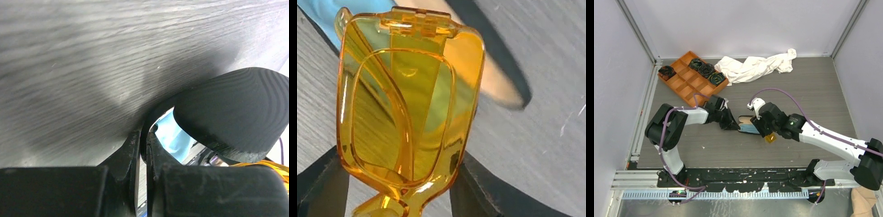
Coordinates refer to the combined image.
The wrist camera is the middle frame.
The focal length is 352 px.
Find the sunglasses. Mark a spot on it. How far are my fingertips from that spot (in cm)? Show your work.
Where the fingertips would meet: at (396, 151), depth ≈ 14.9 cm
Sunglasses: at (409, 101), depth ≈ 12.4 cm
Ahead = object depth - fingertip depth = 12.4 - 14.9 = -2.5 cm
Right of the fingertips ≈ 0.5 cm
Down from the fingertips ≈ -2.1 cm
Total distance = √(ahead² + right² + down²) = √((-2.5)² + 0.5² + (-2.1)²) = 3.3 cm
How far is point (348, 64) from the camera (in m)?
0.123
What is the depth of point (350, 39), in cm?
12.1
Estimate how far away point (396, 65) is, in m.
0.121
